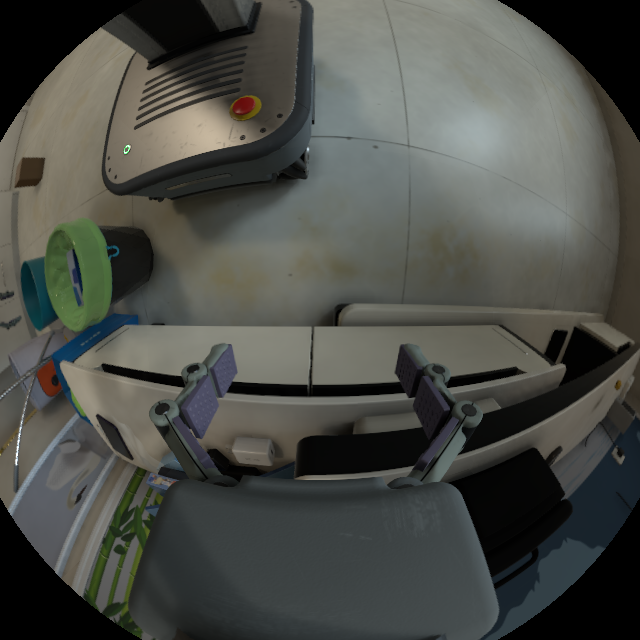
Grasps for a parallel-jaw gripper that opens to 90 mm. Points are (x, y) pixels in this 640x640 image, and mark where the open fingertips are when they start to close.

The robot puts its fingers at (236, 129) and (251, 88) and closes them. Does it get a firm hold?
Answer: Yes

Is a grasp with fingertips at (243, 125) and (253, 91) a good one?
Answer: Yes

